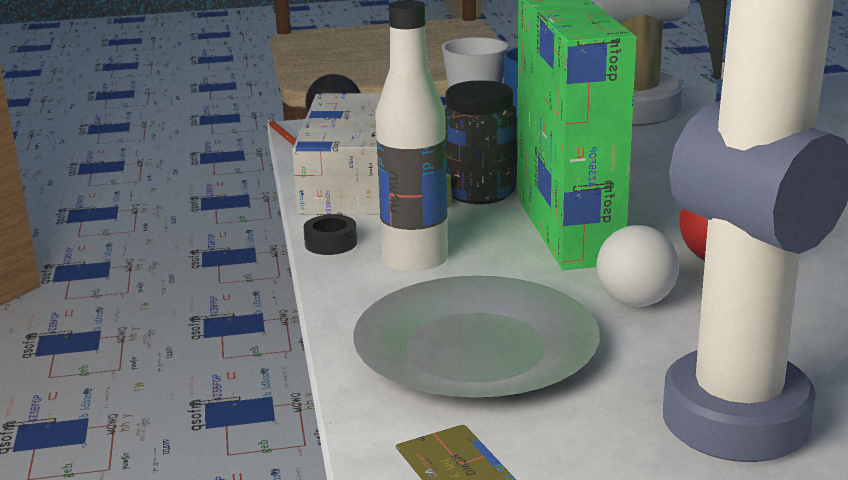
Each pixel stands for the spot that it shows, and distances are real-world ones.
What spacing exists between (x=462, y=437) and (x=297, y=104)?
4.266 ft

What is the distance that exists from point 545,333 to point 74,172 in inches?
89.81

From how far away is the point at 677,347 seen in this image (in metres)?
0.922

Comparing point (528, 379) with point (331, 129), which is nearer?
point (528, 379)

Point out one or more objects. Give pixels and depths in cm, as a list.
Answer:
- ball (637,265): 94.4 cm
- box (338,156): 114.4 cm

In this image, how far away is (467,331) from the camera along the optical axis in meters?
0.945

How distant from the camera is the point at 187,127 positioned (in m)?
3.271

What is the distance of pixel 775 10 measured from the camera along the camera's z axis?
68.0 cm

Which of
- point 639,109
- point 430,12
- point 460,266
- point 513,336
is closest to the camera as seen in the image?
point 513,336

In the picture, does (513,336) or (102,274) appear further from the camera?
(102,274)

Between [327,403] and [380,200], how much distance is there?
24.2 cm

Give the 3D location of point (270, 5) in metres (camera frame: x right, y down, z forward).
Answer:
(-0.581, -0.887, 4.506)

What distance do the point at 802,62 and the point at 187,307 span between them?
5.826 feet

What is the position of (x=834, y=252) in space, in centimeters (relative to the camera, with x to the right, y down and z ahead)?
(36.7, 1.1, 106.5)

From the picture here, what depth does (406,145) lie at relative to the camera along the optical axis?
3.297 ft

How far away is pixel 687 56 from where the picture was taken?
3757 mm

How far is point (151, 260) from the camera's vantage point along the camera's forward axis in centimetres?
251.0

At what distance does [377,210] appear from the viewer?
1166 millimetres
